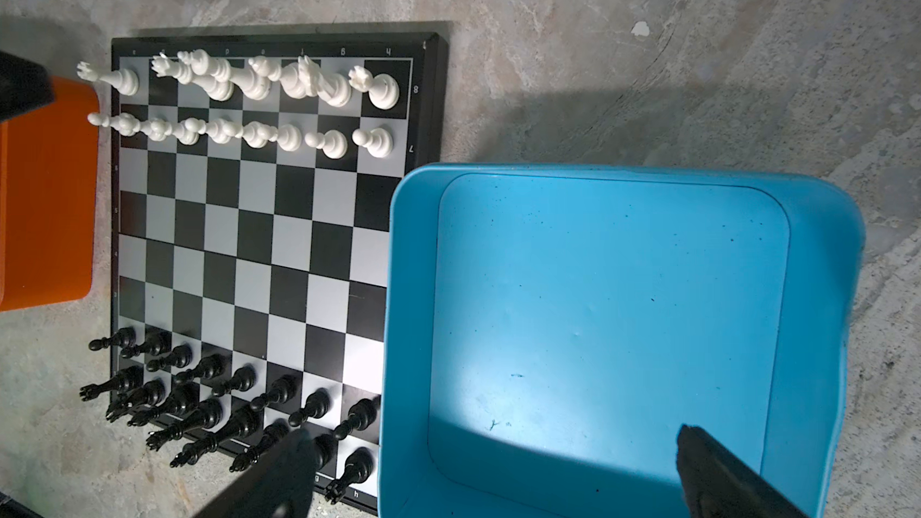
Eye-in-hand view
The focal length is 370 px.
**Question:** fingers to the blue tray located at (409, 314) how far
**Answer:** My estimate: 11.4 centimetres.

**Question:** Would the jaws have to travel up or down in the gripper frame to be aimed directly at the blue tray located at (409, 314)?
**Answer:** The gripper should go down.

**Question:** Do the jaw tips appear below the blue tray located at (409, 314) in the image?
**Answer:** Yes.

